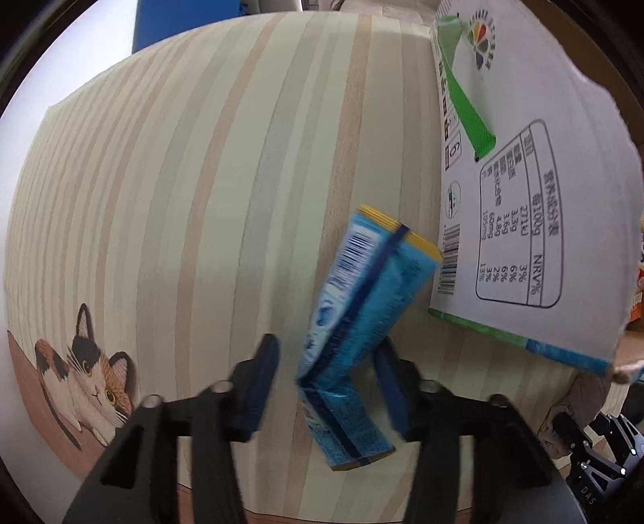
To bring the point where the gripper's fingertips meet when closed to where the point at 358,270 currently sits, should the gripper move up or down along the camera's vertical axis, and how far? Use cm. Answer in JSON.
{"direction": "up", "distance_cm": 3.6}

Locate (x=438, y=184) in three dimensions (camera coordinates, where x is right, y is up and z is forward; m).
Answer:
(0.070, 0.054, 0.131)

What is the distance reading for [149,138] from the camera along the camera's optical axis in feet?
0.46

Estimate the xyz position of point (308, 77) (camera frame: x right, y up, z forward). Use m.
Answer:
(-0.011, 0.141, 0.137)

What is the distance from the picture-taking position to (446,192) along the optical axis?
4.71 inches

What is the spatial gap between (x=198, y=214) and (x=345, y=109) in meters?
0.12

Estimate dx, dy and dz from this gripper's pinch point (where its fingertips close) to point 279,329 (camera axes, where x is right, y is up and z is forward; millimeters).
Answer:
(-24, 4, 2)

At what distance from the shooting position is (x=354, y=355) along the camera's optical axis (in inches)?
3.88

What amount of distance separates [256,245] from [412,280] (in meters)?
0.09

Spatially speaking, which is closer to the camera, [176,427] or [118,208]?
[176,427]

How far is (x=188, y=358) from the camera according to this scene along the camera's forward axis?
0.437 ft

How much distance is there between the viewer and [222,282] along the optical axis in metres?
0.13

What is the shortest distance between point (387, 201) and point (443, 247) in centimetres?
4.1

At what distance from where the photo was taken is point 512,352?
12.7 cm

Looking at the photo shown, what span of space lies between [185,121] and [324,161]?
0.378 feet

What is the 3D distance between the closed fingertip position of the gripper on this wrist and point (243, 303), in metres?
0.05

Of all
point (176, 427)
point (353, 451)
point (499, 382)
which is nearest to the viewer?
point (176, 427)

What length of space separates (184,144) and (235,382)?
0.519ft

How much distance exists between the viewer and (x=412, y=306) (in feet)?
0.43

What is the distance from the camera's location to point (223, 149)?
13.7 cm

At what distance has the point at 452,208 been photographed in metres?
0.11

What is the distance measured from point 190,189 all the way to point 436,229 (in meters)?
0.15

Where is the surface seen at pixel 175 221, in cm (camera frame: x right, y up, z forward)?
(-9.6, 3.3, 13.6)

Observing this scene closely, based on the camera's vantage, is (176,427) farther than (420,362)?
No

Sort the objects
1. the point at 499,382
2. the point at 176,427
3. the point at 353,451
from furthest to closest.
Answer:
the point at 499,382, the point at 353,451, the point at 176,427

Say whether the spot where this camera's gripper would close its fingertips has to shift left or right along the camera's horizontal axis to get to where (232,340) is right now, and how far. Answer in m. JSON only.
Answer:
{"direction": "left", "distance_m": 0.053}

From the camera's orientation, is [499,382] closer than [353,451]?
No
